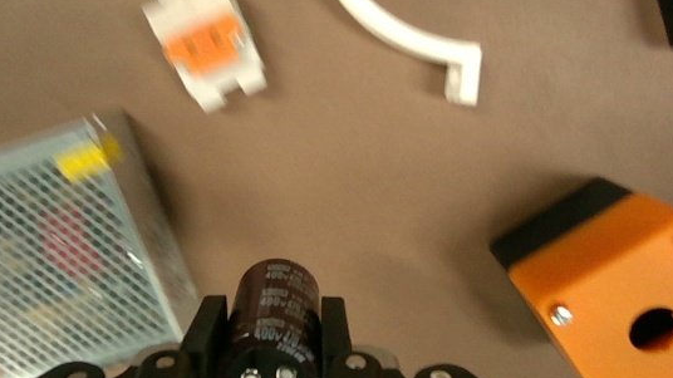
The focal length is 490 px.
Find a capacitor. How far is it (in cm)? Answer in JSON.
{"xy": [269, 335], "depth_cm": 12.7}
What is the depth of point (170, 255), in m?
0.246
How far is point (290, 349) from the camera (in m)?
0.126
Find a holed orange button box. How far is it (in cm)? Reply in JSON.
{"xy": [625, 304], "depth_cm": 18.8}
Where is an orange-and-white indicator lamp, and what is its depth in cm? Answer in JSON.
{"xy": [200, 40], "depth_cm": 20.8}
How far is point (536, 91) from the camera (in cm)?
23.8
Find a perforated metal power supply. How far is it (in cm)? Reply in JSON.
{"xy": [49, 243], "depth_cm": 22.1}
